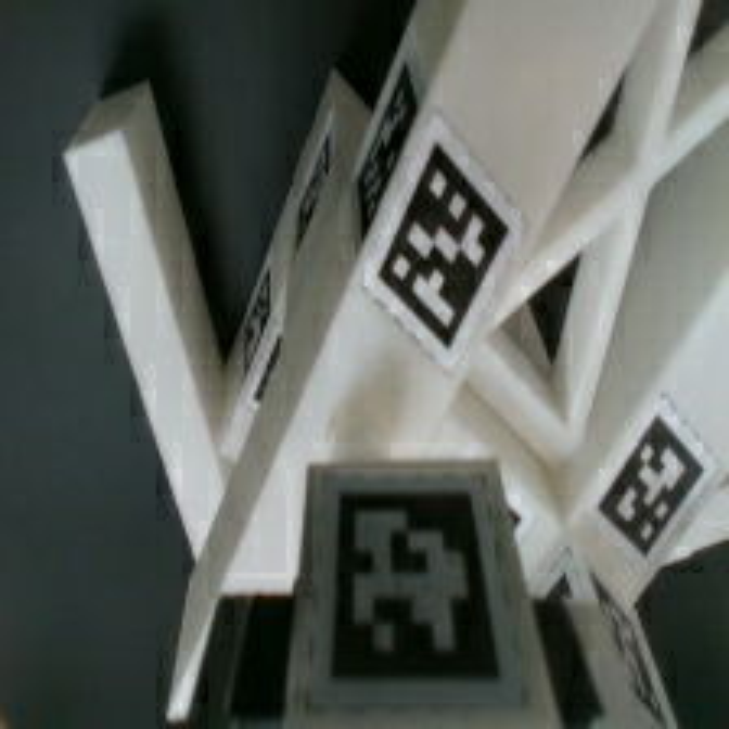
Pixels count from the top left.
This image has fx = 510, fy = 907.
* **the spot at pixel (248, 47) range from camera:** 0.189 m
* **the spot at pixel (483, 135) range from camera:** 0.101 m
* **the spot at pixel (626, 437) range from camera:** 0.128 m
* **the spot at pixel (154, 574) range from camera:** 0.267 m
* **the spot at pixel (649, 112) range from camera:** 0.113 m
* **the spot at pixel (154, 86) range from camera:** 0.191 m
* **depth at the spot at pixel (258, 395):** 0.199 m
